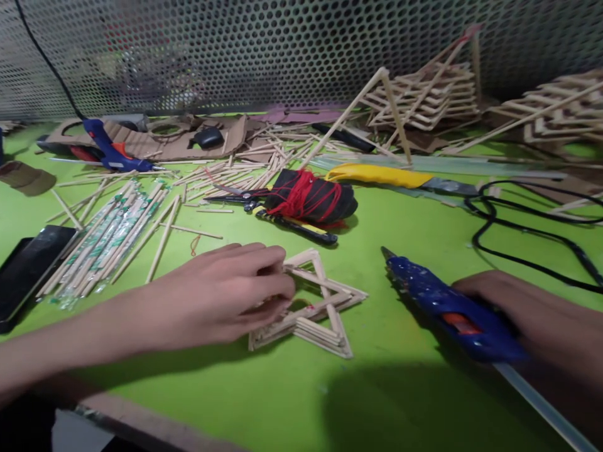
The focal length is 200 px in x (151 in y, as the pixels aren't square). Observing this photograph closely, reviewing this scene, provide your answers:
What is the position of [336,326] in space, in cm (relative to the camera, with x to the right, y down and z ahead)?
(2.4, 10.6, 17.4)

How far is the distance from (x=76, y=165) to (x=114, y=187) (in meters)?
0.17

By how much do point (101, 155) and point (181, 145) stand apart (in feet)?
0.49

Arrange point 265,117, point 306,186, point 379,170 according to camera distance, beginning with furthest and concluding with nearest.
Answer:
point 265,117, point 379,170, point 306,186

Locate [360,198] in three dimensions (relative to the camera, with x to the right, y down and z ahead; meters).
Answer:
(0.074, -0.050, 0.305)

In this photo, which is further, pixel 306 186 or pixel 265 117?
pixel 265 117

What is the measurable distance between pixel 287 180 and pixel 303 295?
0.16 metres

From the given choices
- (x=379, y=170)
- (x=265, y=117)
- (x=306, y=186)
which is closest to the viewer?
(x=306, y=186)

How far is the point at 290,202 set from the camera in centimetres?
21.4

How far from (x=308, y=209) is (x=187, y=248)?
167 millimetres

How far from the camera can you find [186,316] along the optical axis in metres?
0.10

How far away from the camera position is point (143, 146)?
314 mm

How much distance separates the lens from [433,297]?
7.70 inches

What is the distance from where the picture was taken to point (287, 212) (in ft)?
0.74

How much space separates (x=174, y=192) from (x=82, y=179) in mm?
224

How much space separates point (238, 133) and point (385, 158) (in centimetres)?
23.5

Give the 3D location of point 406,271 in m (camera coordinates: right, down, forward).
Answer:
(0.088, 0.054, 0.218)

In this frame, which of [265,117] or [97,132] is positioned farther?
[265,117]

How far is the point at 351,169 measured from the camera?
0.30 meters

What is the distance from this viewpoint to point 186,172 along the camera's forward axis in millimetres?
308

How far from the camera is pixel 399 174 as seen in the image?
11.94 inches

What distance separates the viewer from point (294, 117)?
0.39 meters
